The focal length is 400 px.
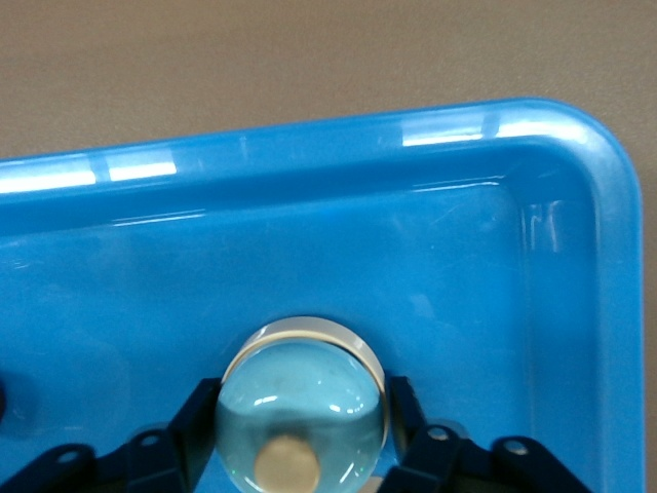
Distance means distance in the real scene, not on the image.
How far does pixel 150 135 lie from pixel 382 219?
3.71 inches

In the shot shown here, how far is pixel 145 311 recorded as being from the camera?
159mm

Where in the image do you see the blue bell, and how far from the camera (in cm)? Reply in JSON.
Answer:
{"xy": [304, 401], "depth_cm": 12.0}

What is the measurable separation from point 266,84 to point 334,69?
2.6 cm

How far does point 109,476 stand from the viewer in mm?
103

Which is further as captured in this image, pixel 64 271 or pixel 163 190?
pixel 64 271

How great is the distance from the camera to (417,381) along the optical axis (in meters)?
0.159

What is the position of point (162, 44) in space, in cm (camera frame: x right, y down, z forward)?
(-6.3, -7.6, 14.7)

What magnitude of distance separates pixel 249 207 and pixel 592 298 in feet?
0.398

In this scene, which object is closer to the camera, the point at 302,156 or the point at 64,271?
the point at 302,156

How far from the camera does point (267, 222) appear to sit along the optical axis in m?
0.152

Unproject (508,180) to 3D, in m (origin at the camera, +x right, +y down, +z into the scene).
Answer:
(0.064, -0.024, 0.141)

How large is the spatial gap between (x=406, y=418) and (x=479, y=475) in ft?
0.088

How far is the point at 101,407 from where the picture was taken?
16.5 cm

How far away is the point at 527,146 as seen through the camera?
0.388 feet

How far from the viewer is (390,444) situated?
162 mm

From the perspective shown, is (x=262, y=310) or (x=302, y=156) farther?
(x=262, y=310)

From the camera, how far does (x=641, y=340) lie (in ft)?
0.410
